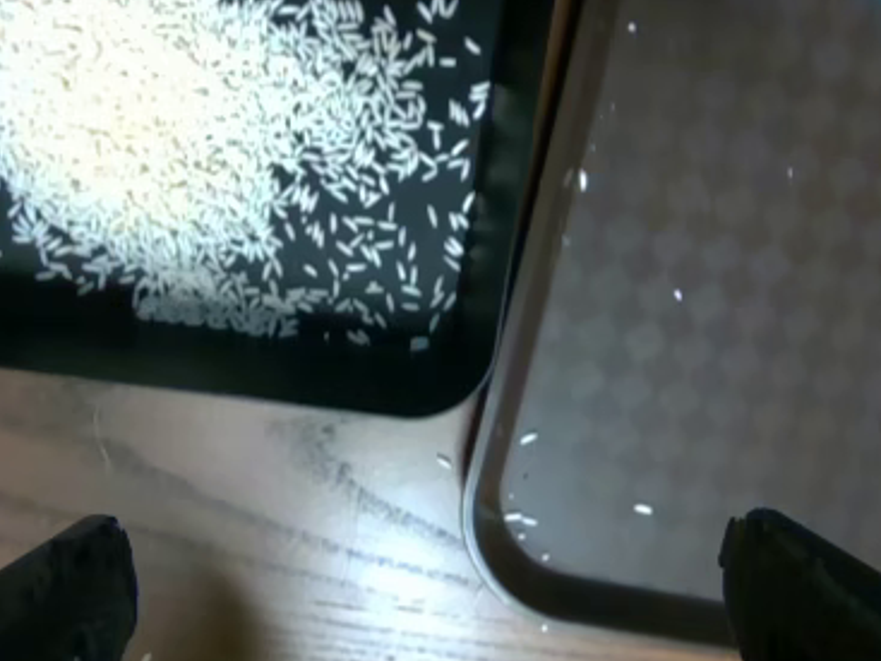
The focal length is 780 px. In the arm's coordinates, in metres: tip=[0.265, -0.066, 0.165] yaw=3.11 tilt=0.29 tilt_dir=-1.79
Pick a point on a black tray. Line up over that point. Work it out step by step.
Black tray: pixel (766, 280)
Going straight down, the gripper lands at: (391, 292)
Gap right in the image ≈ 0.129 m
Gap up in the image ≈ 0.004 m
Image right, in the arm's axes = (cos(yaw), sin(yaw)) = (cos(3.11), sin(3.11)) = (-1.000, 0.032)
Image up, in the arm's axes = (-sin(yaw), cos(yaw)) = (-0.032, -1.000)
Move = gap right × image right + gap up × image up = 0.129 × (-1.000, 0.032) + 0.004 × (-0.032, -1.000) = (-0.129, 0.000) m
New position = tip + move = (0.265, -0.066) + (-0.129, 0.000) = (0.136, -0.066) m
Length of the move = √((-0.129)² + 0.000²) = 0.129 m
Lined up before the move (within 0.02 m)? 0.129 ≥ 0.02, so no
